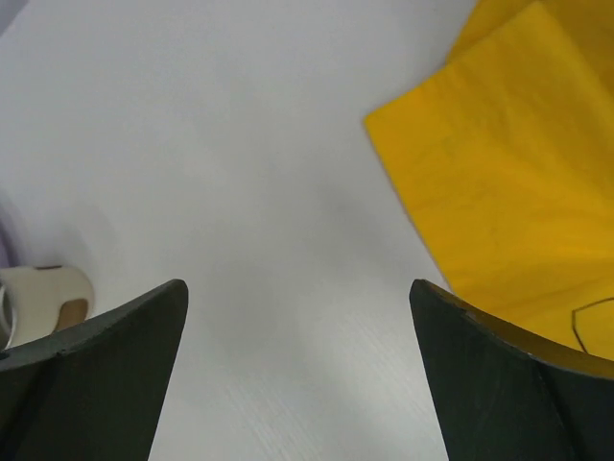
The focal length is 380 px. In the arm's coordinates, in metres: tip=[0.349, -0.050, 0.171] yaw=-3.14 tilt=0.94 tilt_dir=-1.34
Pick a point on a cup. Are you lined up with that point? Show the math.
Cup: pixel (45, 300)
Going straight down, the gripper lands at: (357, 266)
Offset right in the picture ≈ -0.261 m
Offset up in the picture ≈ -0.033 m
Picture right, in the arm's axes = (cos(yaw), sin(yaw)) = (cos(-3.14), sin(-3.14)) = (-1.000, -0.002)
Picture up, in the arm's axes = (-sin(yaw), cos(yaw)) = (0.002, -1.000)
Move = offset right * picture right + offset up * picture up = -0.261 * (-1.000, -0.002) + (-0.033) * (0.002, -1.000) = (0.261, 0.034) m
Goal = tip + move = (0.349, -0.050) + (0.261, 0.034) = (0.610, -0.016) m
Length of the move = sqrt(0.261^2 + 0.034^2) = 0.263 m
Lined up (within 0.02 m)? 0.263 >= 0.02, so no
